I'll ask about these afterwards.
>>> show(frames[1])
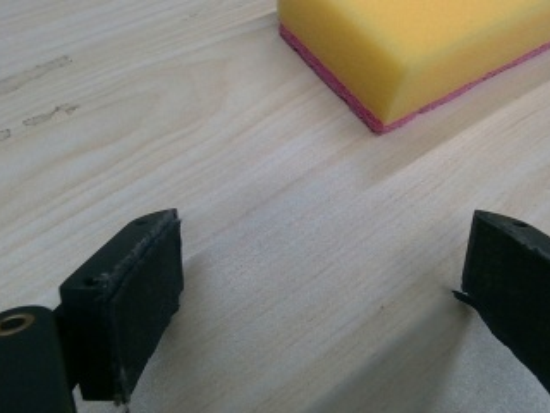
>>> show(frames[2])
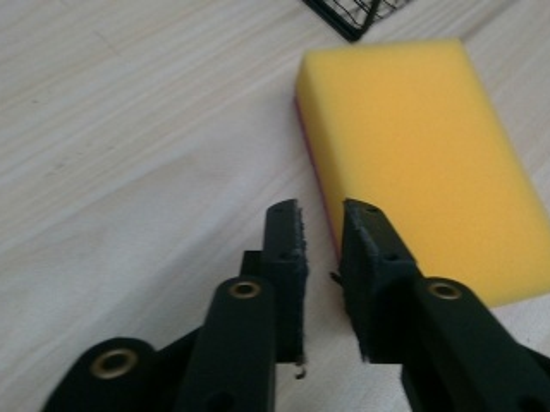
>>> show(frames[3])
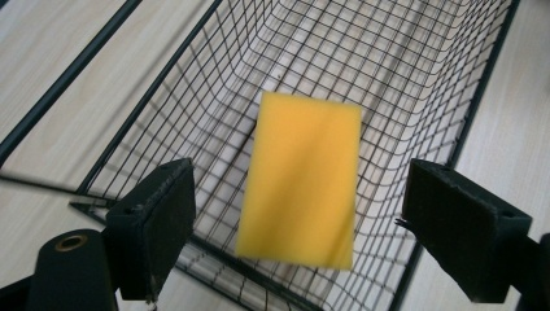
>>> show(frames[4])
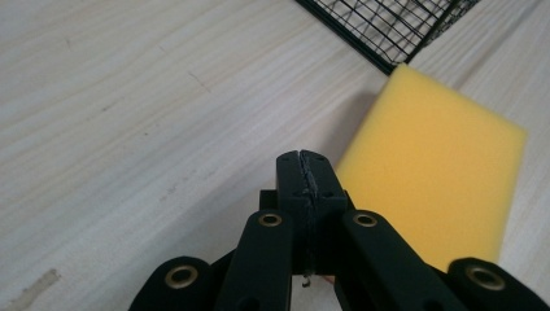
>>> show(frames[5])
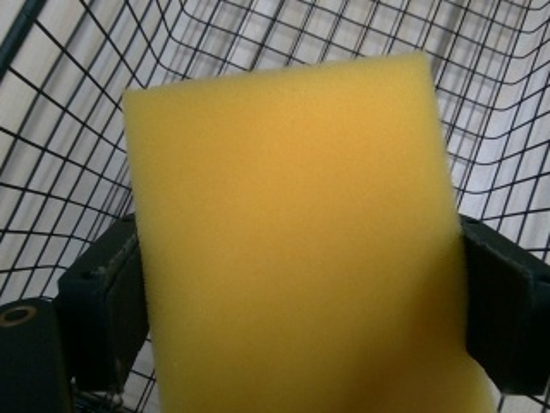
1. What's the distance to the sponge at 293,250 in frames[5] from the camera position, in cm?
7.5 centimeters.
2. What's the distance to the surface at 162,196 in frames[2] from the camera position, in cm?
15.0 centimeters.
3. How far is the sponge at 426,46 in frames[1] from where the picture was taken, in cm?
11.0 centimeters.
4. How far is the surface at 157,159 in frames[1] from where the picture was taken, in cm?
12.7 centimeters.
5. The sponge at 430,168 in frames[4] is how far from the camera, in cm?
12.4 centimeters.
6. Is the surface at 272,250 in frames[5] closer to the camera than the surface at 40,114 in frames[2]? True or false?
True.
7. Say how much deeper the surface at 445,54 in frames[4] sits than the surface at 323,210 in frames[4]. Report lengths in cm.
11.6 centimeters.
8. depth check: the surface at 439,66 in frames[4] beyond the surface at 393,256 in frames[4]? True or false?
True.
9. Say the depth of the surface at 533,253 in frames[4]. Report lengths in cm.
14.2 centimeters.
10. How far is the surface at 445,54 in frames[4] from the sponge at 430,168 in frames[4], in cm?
11.5 centimeters.
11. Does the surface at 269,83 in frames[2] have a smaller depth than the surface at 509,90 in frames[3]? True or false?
True.
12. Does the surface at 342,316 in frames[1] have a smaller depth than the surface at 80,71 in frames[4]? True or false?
True.
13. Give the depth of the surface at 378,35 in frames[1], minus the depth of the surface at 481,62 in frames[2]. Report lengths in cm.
-7.9 centimeters.
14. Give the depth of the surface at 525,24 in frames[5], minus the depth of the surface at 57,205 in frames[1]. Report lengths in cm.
5.7 centimeters.
